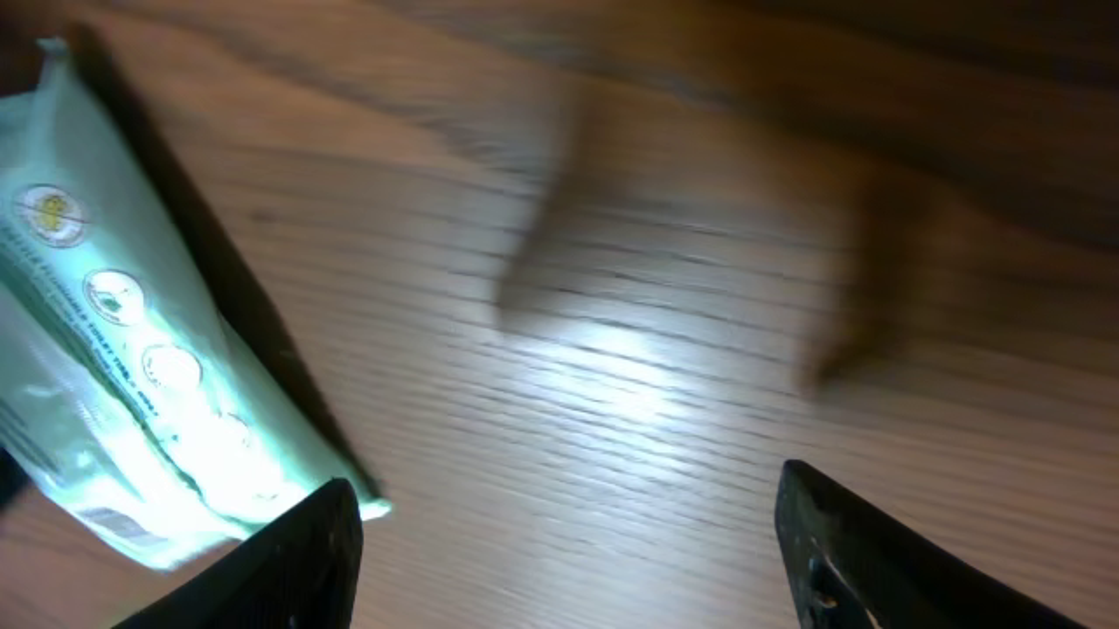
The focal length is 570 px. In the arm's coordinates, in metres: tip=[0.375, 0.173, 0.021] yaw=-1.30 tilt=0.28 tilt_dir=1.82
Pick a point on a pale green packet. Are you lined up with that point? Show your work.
Pale green packet: pixel (107, 285)
Spot straight below the gripper: (596, 413)
Gap right in the image ≈ -0.103 m
Gap up in the image ≈ 0.026 m
Image right, in the arm's axes = (cos(yaw), sin(yaw)) = (cos(-1.30), sin(-1.30)) = (0.267, -0.964)
Image up, in the arm's axes = (-sin(yaw), cos(yaw)) = (0.964, 0.267)
Move = gap right × image right + gap up × image up = -0.103 × (0.267, -0.964) + 0.026 × (0.964, 0.267) = (-0.002, 0.106) m
Goal = tip + move = (0.375, 0.173) + (-0.002, 0.106) = (0.373, 0.279) m
Length of the move = √((-0.002)² + 0.106²) = 0.106 m
Lined up (within 0.02 m)? 0.106 ≥ 0.02, so no
